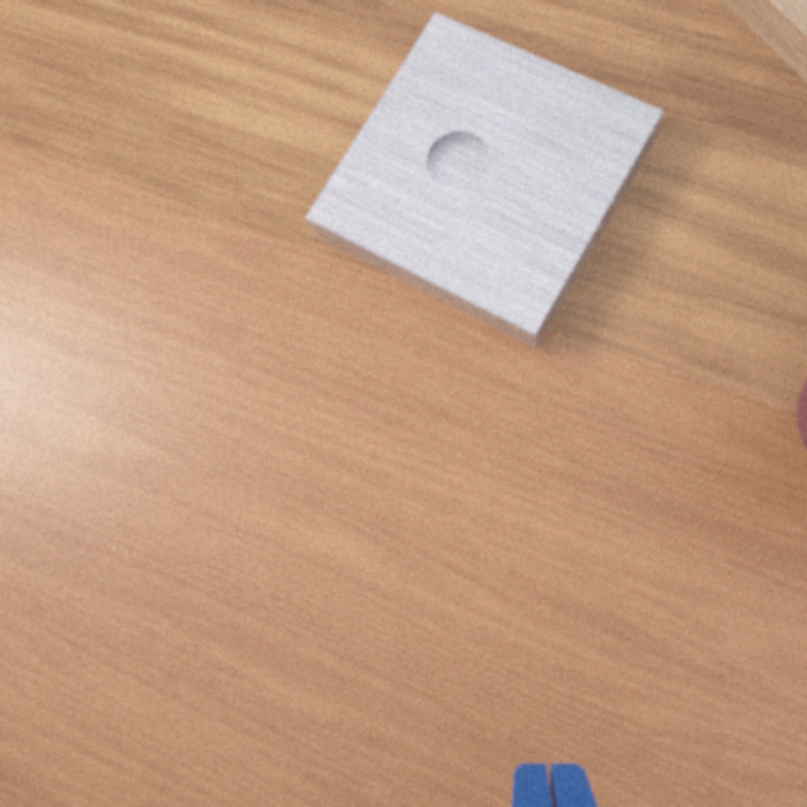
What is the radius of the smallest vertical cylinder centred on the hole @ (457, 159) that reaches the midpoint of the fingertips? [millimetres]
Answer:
200 millimeters
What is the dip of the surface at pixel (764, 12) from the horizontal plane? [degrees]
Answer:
90 degrees
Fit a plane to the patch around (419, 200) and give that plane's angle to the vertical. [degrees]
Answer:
90 degrees
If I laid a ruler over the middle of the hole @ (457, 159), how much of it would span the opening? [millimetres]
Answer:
26 millimeters
